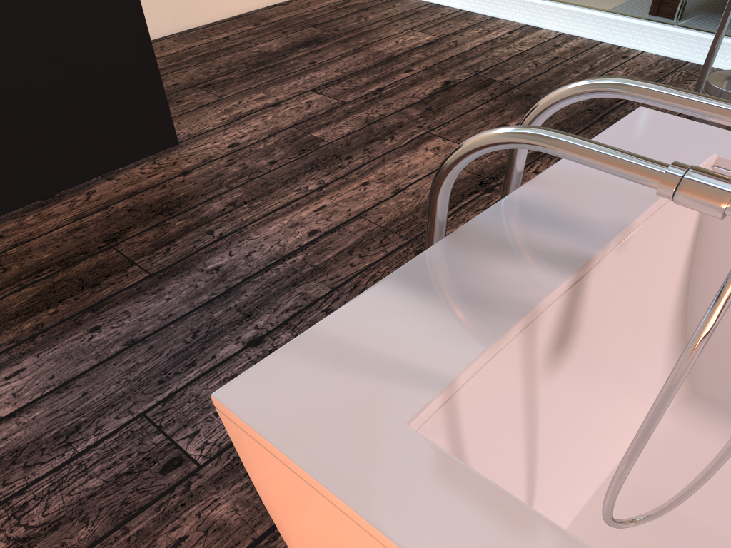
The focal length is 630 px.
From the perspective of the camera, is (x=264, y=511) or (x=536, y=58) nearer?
(x=264, y=511)

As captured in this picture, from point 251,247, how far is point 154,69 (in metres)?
0.80

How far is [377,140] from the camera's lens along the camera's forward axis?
93.0 inches

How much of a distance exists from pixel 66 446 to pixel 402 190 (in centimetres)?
126

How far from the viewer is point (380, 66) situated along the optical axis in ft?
9.63

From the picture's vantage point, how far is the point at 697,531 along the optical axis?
843mm

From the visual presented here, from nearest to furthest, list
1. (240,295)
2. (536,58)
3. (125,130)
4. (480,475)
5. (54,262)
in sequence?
(480,475) < (240,295) < (54,262) < (125,130) < (536,58)

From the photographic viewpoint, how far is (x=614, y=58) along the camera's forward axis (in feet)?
9.73

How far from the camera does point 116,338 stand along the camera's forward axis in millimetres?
1566

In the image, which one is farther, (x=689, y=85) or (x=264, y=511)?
(x=689, y=85)

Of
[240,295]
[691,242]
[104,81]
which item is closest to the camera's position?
[691,242]

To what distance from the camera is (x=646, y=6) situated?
116 inches

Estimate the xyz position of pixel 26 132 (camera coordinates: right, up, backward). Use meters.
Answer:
(-1.04, 0.51, -1.93)

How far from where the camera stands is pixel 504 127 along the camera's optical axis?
0.58 m

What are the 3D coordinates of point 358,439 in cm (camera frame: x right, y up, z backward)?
(-1, -11, -50)

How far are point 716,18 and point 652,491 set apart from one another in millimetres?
2664

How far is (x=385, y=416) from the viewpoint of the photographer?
0.51 m

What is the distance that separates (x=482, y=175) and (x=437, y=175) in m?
1.55

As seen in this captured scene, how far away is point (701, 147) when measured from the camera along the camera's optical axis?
0.85 metres

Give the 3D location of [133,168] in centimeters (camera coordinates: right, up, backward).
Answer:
(-82, 46, -223)

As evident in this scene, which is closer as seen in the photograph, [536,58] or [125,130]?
[125,130]

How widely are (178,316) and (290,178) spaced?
73cm

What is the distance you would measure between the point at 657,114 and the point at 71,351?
1354 mm
